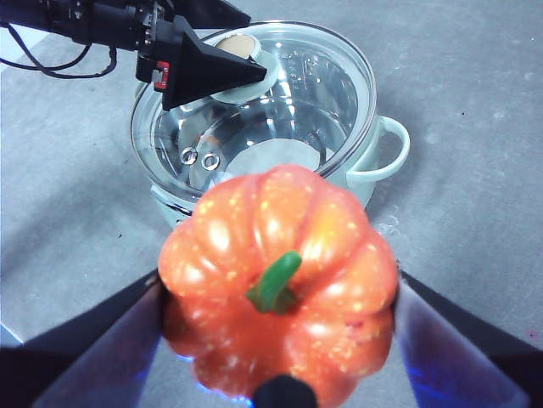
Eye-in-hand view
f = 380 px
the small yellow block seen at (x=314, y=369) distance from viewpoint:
not found
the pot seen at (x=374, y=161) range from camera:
37.7 centimeters
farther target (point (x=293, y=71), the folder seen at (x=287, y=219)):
not in view
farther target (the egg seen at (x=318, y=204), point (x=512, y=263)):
egg not visible
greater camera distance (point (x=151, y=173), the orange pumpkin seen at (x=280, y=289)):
point (x=151, y=173)
